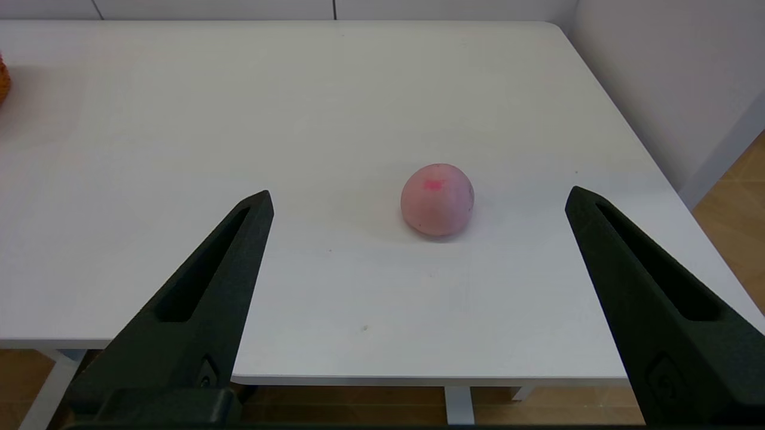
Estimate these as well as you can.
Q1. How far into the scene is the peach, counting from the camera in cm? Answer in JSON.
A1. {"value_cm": 28.4}

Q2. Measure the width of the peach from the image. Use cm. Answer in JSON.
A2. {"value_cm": 5.7}

